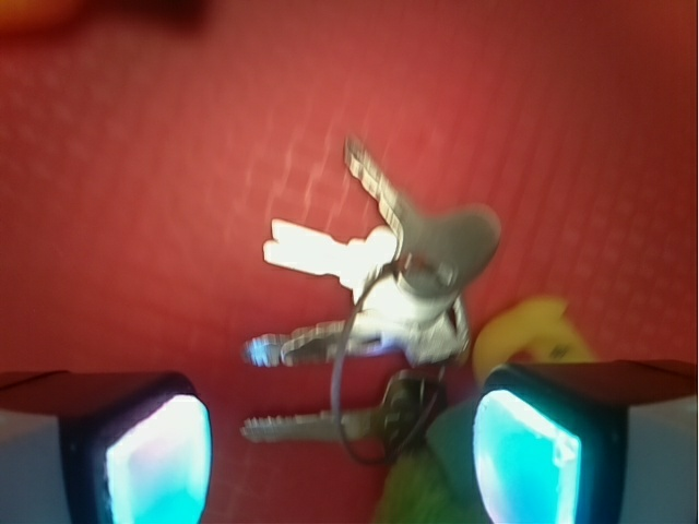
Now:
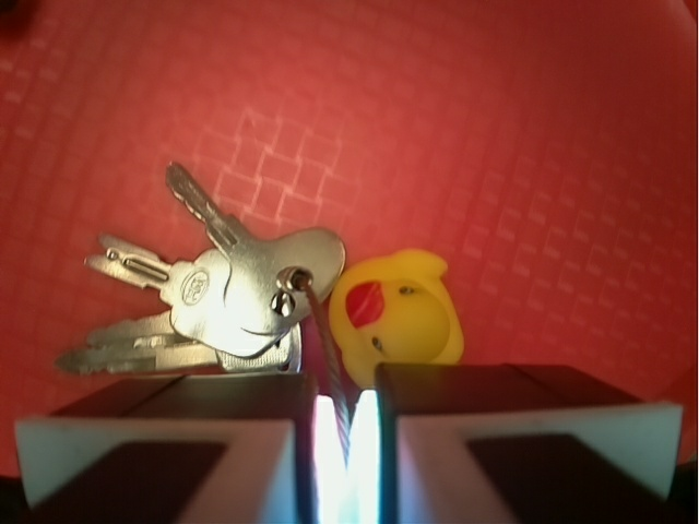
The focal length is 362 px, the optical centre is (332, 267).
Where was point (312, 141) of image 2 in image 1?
[472, 141]
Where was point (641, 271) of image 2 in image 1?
out of view
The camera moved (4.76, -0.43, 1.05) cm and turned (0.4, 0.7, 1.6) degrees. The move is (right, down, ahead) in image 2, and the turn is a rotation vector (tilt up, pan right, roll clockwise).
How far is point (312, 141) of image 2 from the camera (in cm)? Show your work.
Match in image 1: (472, 141)
Lens distortion: small
Corrected for the turn = (472, 141) rotated by (-0.4, -0.7, -1.6) degrees = (463, 141)
Shift in x = 463 − 312 = 151 px
Pixels from centre = 463 − 332 = 131 px
Depth = (focal length × move right − pixels from centre × move ahead) / shift = (362 × 4.76 − 131 × 1.05) / 151 = (1723.12 − 137.55) / 151 = 1585.57 / 151 = 10.5 cm
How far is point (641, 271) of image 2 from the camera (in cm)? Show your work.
Match in image 1: out of view, so can't triangulate
Estimated depth ≈ 11.7 cm
